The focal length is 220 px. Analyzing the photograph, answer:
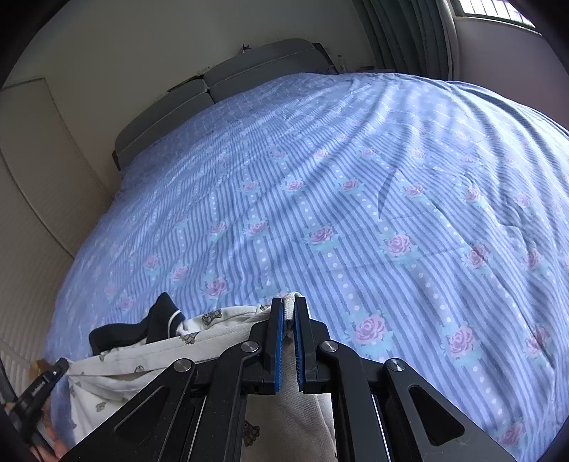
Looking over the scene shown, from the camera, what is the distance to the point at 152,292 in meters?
0.219

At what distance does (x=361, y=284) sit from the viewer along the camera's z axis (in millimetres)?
146

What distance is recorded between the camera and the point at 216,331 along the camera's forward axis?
13.4 centimetres

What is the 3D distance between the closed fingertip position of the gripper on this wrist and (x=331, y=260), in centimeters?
5.5

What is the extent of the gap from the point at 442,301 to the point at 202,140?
2.809 feet

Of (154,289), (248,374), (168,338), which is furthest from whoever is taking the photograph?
(154,289)

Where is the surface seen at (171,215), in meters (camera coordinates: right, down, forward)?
(-0.197, -0.050, 0.334)

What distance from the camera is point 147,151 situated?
3.784 feet

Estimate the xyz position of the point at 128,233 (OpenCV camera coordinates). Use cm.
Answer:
(-34.6, -2.5, 38.4)

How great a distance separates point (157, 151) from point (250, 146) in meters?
1.002

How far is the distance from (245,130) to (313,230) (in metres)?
0.471

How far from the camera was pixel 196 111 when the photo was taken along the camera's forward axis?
1.236 meters

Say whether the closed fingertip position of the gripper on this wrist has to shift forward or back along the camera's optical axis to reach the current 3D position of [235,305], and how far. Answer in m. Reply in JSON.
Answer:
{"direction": "forward", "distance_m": 0.040}

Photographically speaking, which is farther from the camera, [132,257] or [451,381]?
[132,257]

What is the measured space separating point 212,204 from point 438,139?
321mm

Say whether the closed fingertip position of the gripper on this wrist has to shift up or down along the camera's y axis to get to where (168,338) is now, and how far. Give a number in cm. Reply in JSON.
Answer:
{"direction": "down", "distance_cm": 3.8}

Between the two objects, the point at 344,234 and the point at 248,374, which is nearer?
the point at 248,374

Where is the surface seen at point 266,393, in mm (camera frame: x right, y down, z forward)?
(-7, 50, 62)

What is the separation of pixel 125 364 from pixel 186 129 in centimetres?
121.0

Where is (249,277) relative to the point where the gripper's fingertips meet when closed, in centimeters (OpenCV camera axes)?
(-3.3, -0.9, 5.2)

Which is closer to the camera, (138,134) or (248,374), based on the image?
(248,374)

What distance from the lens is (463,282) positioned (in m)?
0.115

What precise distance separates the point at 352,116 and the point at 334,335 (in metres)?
0.384

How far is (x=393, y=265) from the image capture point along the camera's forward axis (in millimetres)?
146

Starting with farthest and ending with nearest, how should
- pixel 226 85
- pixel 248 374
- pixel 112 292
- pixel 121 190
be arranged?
1. pixel 226 85
2. pixel 121 190
3. pixel 112 292
4. pixel 248 374

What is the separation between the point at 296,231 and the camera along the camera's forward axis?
0.196 m

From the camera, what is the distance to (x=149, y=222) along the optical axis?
1.173 ft
